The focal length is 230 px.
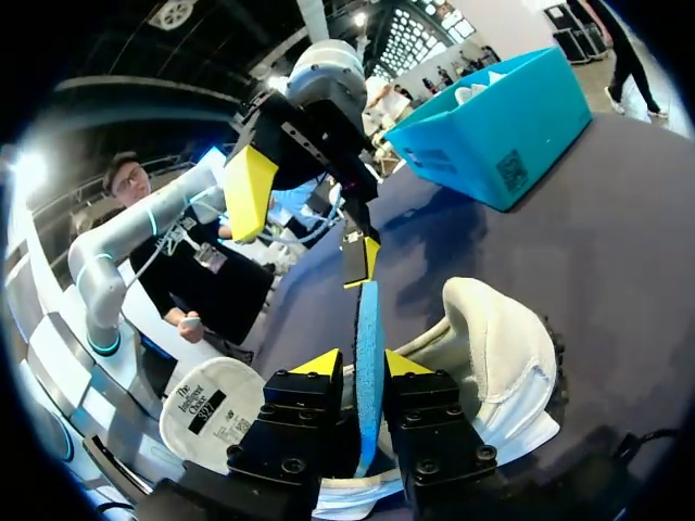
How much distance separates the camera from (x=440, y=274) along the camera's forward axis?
27.0cm

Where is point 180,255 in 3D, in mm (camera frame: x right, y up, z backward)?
(-678, 42, -654)

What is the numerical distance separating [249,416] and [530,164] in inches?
14.86

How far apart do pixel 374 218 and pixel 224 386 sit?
531 millimetres

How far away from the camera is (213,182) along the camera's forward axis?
0.531 m

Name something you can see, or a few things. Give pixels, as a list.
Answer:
- blue insole [368, 309]

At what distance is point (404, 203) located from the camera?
0.500m

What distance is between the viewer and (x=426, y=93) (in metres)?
5.843

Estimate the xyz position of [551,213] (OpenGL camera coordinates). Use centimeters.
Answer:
(20.9, 5.9, -18.5)

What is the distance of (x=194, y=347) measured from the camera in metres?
2.219

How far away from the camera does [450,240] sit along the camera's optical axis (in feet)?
0.975

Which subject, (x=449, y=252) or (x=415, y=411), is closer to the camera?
(x=415, y=411)

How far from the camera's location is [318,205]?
2.527 m

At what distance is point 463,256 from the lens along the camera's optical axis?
259 millimetres

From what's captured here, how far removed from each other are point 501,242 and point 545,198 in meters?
0.087

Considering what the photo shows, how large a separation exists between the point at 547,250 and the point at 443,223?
7.23 inches

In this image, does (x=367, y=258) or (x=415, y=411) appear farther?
(x=367, y=258)

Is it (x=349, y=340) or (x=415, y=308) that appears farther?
(x=349, y=340)
